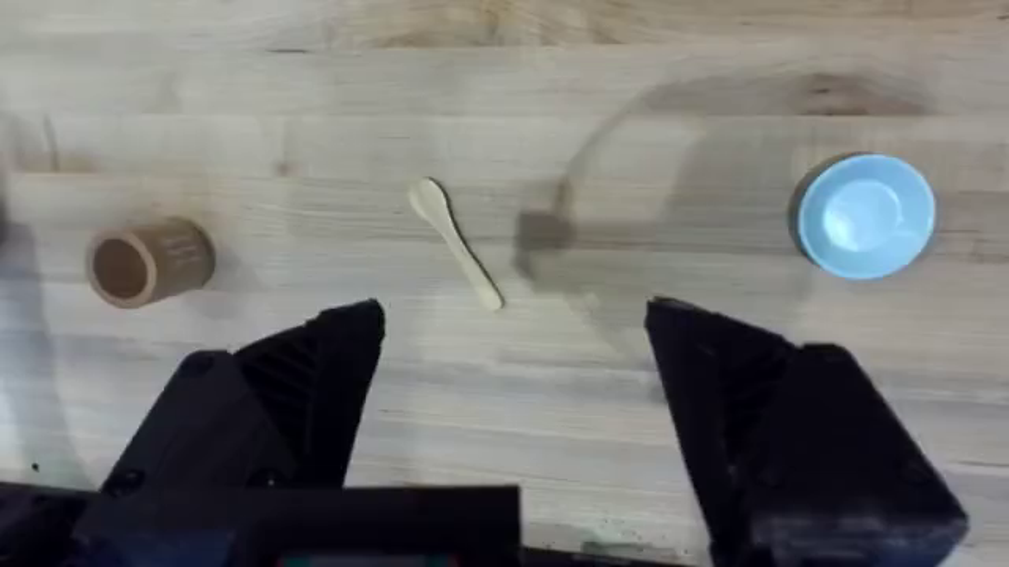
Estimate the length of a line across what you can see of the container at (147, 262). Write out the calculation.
True size ~ 5.8 cm
Edges: (139, 223), (162, 300)
Apparent size = sqrt((162 - 139)**2 + (300 - 223)**2) = 80 px
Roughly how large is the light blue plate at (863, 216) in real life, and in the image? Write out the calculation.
True size ~ 8.1 cm
Edges: (862, 153), (862, 279)
Apparent size = 279 - 153 = 126 px
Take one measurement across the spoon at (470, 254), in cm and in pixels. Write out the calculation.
True size ~ 10.9 cm
Edges: (416, 181), (505, 302)
Apparent size = sqrt((505 - 416)**2 + (302 - 181)**2) = 150 px
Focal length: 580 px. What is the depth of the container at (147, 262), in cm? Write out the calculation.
Distance = focal length * true size / apparent size = 580 * 5.8 / 80 = 42.0 cm
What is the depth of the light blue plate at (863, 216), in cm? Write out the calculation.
Distance = focal length * true size / apparent size = 580 * 8.1 / 126 = 37.3 cm
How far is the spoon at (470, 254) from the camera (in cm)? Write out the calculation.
Distance = focal length * true size / apparent size = 580 * 10.9 / 150 = 42.1 cm
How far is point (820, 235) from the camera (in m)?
0.38
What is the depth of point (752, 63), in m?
0.37
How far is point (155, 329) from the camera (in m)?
0.48
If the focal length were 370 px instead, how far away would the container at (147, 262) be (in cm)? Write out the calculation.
Distance = focal length * true size / apparent size = 370 * 5.8 / 80 = 26.8 cm
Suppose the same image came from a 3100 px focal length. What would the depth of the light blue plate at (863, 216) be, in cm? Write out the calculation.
Distance = focal length * true size / apparent size = 3100 * 8.1 / 126 = 199.3 cm
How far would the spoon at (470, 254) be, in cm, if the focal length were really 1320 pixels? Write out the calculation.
Distance = focal length * true size / apparent size = 1320 * 10.9 / 150 = 95.9 cm
